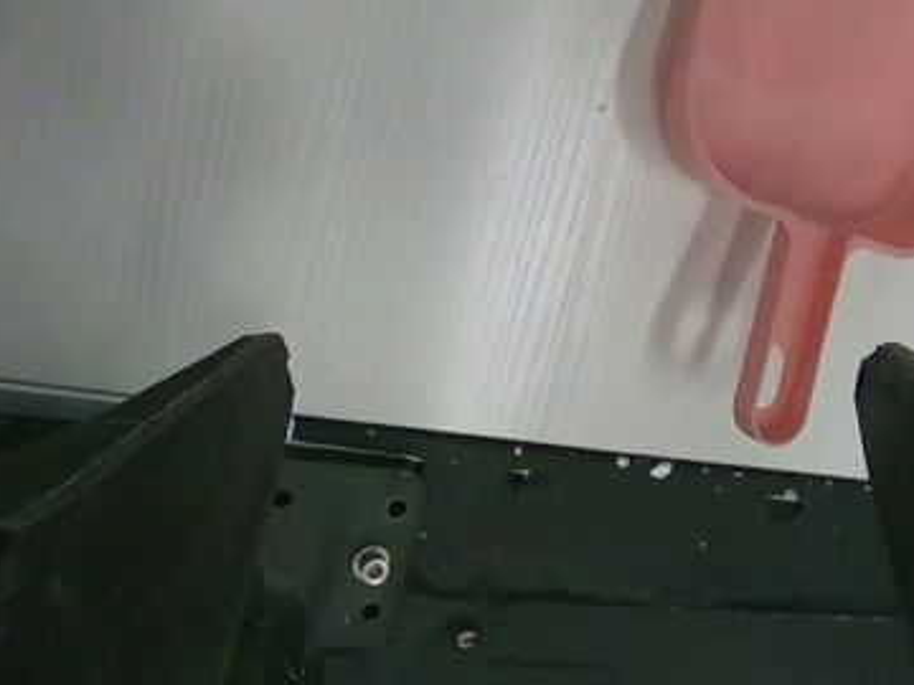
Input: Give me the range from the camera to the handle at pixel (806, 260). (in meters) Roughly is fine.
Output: 0.36 meters
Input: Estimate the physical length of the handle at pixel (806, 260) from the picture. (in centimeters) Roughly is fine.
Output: 8 centimeters
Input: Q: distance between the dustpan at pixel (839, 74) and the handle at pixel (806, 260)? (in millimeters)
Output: 76 millimeters
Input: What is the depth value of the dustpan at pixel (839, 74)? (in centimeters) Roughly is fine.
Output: 38 centimeters
